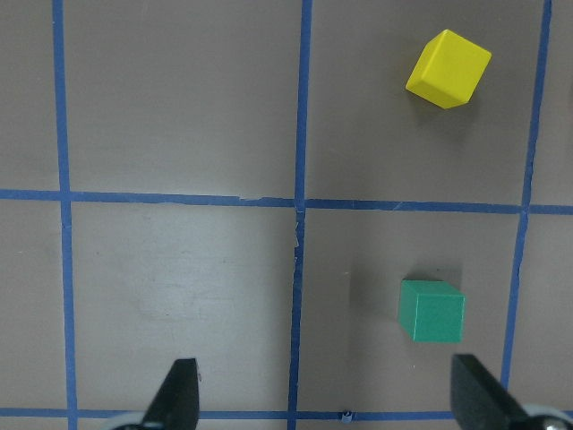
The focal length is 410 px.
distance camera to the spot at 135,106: 41.7 centimeters
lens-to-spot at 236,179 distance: 43.1 centimeters
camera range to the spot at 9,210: 42.5 centimeters
